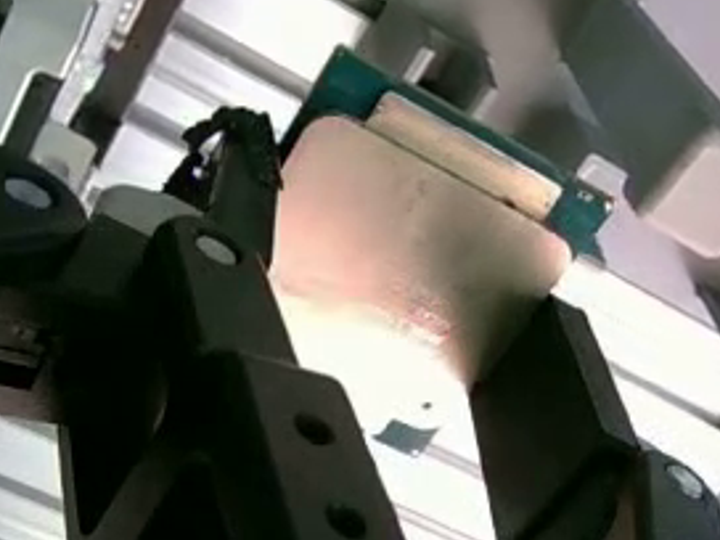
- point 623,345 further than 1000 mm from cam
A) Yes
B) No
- B) No
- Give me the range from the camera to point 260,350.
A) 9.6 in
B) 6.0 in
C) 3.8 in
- C) 3.8 in
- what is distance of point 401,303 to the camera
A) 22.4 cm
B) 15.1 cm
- B) 15.1 cm
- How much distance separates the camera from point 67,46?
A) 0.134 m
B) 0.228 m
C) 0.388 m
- B) 0.228 m
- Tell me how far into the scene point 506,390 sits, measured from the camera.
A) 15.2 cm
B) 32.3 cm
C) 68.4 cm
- A) 15.2 cm
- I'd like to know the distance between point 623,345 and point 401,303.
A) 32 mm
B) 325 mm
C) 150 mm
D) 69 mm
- B) 325 mm
